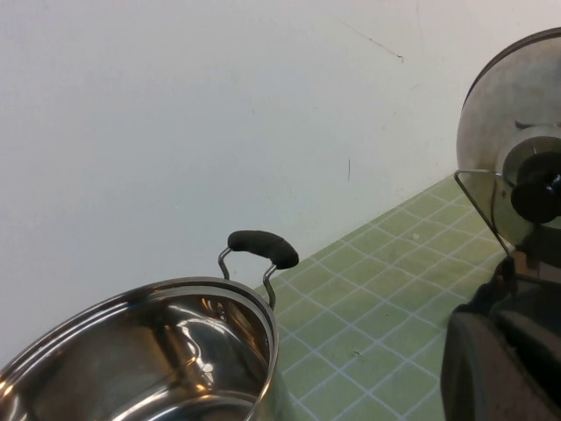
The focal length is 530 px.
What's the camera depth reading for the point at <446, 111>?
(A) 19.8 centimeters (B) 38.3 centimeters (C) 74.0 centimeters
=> (C)
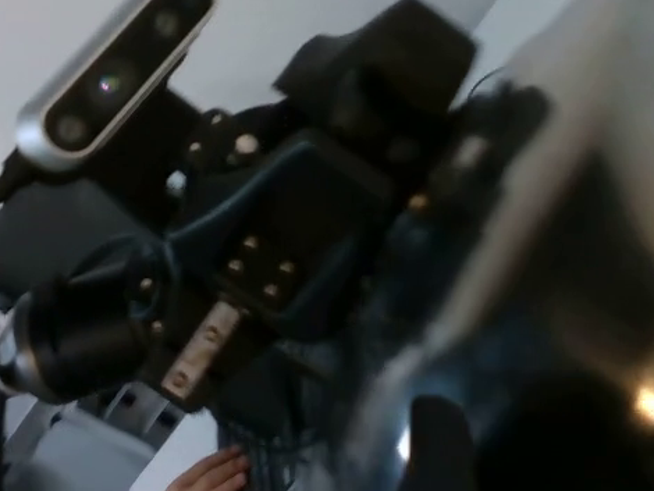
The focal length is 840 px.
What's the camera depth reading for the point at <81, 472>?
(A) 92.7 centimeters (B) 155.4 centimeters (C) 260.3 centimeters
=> (C)
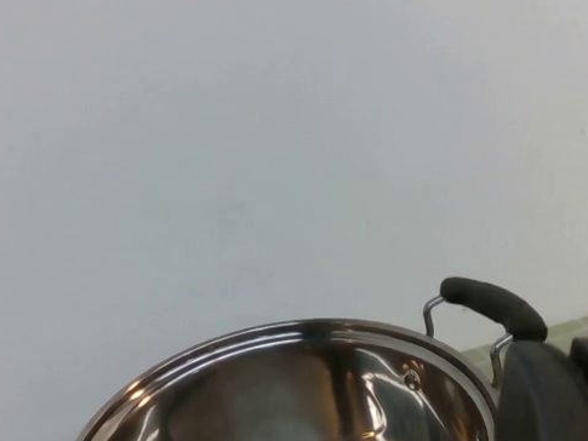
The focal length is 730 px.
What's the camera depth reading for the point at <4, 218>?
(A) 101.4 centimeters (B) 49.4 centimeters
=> (B)
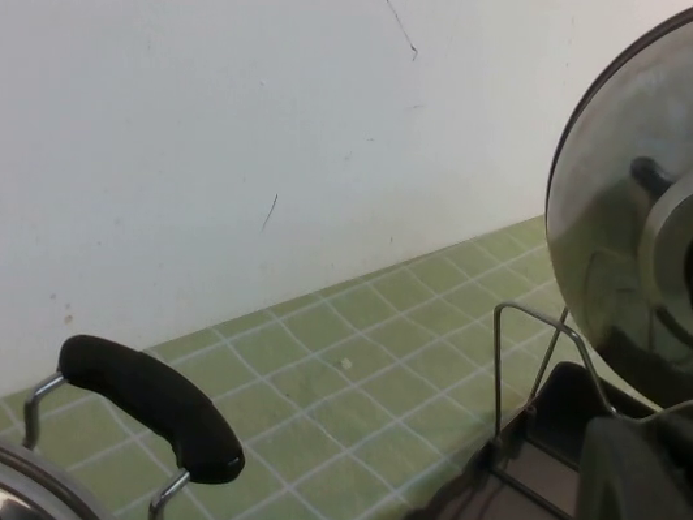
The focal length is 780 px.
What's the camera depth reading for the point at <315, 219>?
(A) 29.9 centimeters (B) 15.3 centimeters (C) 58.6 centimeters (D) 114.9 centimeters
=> (C)
